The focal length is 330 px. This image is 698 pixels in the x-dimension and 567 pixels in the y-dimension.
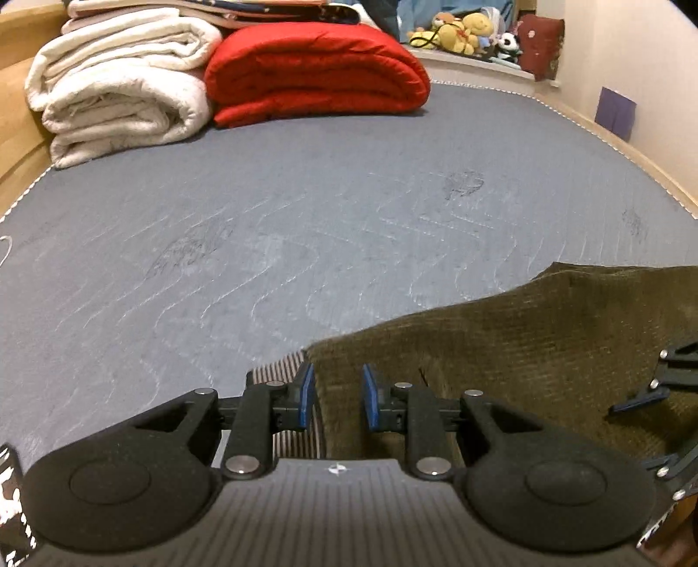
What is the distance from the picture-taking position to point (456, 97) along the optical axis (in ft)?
3.265

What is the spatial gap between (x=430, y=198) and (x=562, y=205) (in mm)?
271

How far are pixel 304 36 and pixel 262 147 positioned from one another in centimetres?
29.7

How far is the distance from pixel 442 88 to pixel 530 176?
81.3 cm

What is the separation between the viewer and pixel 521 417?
0.079 meters

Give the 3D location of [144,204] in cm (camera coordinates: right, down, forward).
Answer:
(-32.9, -14.6, 45.4)

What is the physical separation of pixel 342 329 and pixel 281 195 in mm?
262

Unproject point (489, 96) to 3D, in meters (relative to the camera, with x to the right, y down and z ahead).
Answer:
(0.624, -0.824, 1.072)

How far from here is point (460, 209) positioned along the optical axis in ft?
1.444

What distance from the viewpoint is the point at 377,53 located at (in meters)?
0.605

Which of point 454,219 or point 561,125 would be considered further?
point 561,125

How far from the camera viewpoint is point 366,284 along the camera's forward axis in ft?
1.078

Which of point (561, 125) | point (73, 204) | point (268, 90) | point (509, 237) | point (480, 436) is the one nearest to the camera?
point (480, 436)

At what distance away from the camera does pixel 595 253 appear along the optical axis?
1.254 feet

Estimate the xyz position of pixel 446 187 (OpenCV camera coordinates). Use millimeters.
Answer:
(171, -170, 485)

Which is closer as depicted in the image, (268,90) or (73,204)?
(73,204)

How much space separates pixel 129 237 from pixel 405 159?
0.488 metres

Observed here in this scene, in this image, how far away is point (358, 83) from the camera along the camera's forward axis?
675 mm

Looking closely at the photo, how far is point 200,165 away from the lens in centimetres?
55.1

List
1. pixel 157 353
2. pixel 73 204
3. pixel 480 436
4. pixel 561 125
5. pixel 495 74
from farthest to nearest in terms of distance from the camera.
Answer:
pixel 495 74, pixel 561 125, pixel 73 204, pixel 157 353, pixel 480 436

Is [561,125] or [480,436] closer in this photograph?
[480,436]

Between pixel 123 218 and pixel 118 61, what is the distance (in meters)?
0.516

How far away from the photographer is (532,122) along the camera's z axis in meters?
0.869
